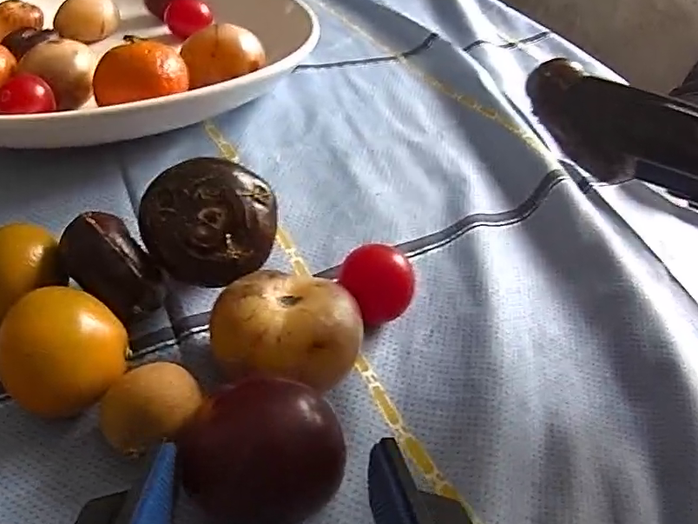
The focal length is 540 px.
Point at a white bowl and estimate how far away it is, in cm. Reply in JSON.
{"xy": [286, 25], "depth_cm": 30.2}
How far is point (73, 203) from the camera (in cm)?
21.5
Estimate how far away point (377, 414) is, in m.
0.159
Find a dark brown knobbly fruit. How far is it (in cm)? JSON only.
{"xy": [209, 217], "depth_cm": 15.4}
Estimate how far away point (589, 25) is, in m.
1.148
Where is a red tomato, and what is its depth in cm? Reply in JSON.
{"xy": [378, 276], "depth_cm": 17.2}
